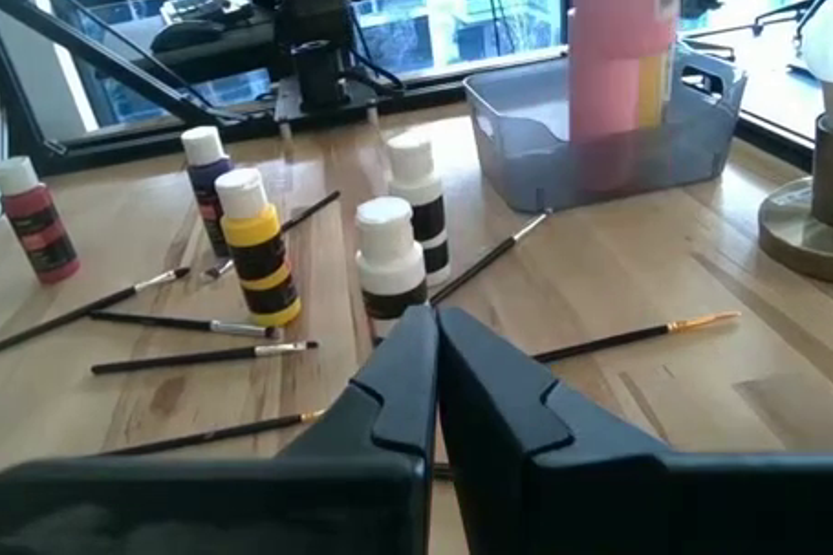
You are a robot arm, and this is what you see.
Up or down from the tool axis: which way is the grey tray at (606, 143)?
down
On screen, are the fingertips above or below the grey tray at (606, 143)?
below
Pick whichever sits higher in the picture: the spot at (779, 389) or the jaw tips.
the jaw tips
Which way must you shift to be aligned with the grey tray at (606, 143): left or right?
right
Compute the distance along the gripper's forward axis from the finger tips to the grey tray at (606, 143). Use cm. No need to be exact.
34 centimeters
